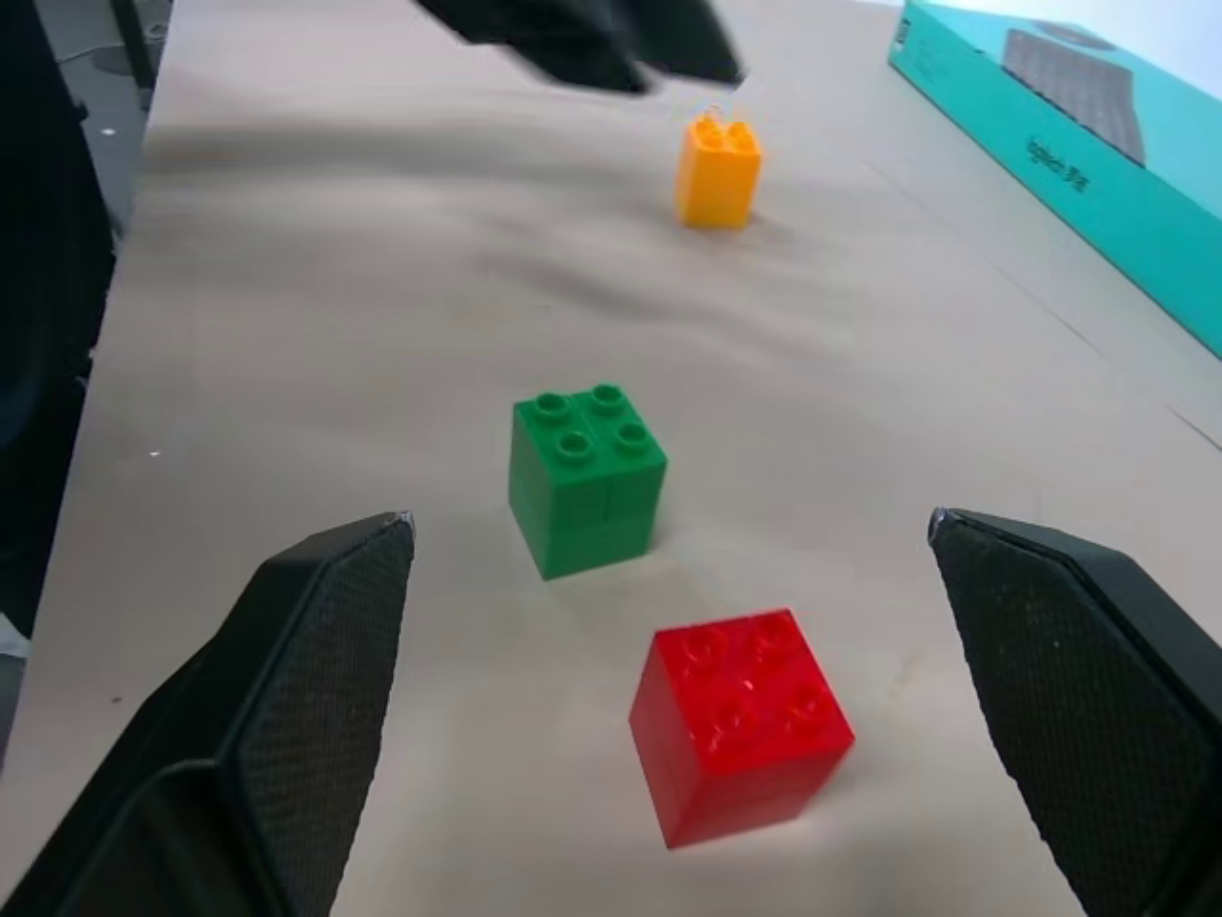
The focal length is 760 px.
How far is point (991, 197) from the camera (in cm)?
42.0
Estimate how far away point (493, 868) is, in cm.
14.1
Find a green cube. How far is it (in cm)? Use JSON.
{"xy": [583, 480], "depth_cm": 17.7}
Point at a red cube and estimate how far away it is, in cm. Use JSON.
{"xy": [739, 723], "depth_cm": 13.4}
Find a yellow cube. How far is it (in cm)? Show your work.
Location: (720, 170)
Opposite edges: (711, 227), (725, 120)
Span in pixels = sqrt((725 - 711)^2 + (227 - 120)^2) = 108 px
Actual span: about 4.9 cm
Distance = focal length * actual span / span in pixels = 760 * 4.9 / 108 = 34.5 cm
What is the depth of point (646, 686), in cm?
15.2
